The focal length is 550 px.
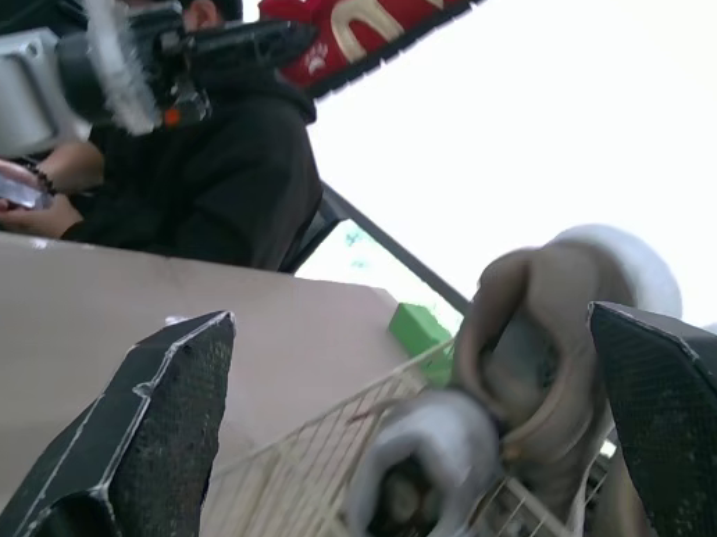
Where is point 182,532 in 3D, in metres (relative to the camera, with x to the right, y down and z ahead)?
(-0.024, 0.037, 0.075)

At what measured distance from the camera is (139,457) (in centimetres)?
6.5

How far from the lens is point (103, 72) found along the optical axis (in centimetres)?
29.3

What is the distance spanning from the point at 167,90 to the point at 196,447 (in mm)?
282

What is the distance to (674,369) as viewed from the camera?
0.075 metres

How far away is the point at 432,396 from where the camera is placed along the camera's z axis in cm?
25.6

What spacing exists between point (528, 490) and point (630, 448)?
174 millimetres

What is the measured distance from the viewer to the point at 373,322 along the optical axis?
2.702 feet

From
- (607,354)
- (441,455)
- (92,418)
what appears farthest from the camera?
(441,455)

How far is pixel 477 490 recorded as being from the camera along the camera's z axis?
22.9cm

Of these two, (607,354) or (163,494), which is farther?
(607,354)

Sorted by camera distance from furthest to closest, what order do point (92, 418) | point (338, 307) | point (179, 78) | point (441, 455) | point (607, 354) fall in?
point (338, 307) → point (179, 78) → point (441, 455) → point (607, 354) → point (92, 418)

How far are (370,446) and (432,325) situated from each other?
541mm

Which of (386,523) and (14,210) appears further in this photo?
(14,210)

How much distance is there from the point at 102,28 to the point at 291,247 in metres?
0.573

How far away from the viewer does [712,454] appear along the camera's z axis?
0.218ft

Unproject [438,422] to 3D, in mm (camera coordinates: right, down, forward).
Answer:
(33, 64, 226)

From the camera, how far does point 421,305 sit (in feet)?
2.633

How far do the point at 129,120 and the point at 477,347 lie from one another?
231 millimetres

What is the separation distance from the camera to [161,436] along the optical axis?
71 millimetres

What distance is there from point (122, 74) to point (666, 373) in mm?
302

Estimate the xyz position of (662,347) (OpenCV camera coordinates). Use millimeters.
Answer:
(44, 12, 78)

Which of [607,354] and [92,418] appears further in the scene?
[607,354]
